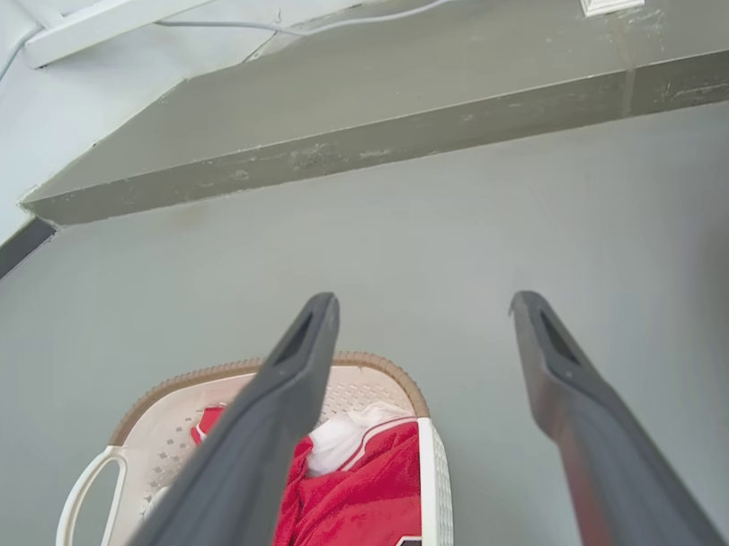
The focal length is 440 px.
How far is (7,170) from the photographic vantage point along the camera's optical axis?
80.1 cm

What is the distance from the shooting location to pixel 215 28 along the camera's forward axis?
82.7 centimetres

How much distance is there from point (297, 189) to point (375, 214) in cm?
15.2

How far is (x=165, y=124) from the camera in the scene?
2.639ft

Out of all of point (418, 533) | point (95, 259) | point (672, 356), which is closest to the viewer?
point (418, 533)

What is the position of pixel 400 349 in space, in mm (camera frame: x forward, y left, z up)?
(481, -40, -84)

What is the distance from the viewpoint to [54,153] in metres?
0.829

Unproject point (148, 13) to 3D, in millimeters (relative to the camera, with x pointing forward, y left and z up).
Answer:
(635, 302, 365)

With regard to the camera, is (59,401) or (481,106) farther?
(59,401)

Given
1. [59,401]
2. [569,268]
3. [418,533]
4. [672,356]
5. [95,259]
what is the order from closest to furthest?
[418,533], [672,356], [569,268], [59,401], [95,259]

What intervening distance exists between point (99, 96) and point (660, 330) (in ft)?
3.076

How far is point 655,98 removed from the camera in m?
0.493

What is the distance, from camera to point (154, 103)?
86.4cm

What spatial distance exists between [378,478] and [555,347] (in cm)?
31.7

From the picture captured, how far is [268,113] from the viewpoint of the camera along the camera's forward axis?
2.282ft

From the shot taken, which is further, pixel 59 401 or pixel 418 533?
pixel 59 401

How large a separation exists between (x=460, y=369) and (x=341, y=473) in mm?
151

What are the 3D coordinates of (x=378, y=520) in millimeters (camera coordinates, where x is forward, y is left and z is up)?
(322, -11, -182)

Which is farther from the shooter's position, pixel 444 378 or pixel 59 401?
pixel 59 401

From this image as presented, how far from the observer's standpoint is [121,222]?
0.824 meters

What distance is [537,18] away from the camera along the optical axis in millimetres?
578

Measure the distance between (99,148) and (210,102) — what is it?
0.783 ft

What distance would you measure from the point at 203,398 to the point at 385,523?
0.195 metres
